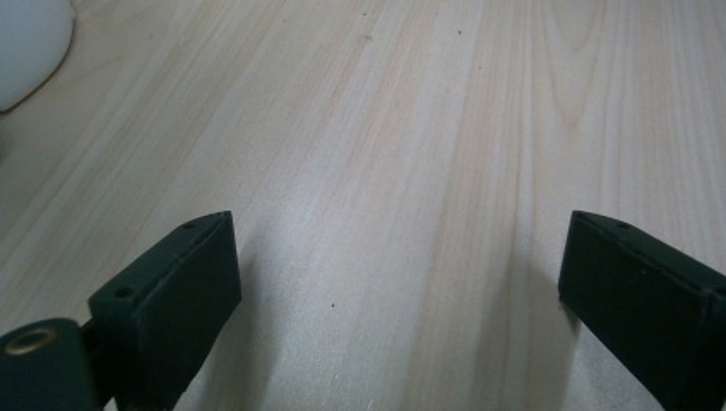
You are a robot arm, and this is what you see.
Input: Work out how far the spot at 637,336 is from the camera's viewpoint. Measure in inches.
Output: About 2.7 in
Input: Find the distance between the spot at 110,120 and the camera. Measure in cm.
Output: About 12.6 cm
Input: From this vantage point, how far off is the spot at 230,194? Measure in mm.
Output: About 113 mm
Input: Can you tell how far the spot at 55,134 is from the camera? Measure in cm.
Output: About 12.3 cm
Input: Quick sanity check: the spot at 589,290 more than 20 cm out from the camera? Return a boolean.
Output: False
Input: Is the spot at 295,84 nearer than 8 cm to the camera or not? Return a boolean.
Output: False
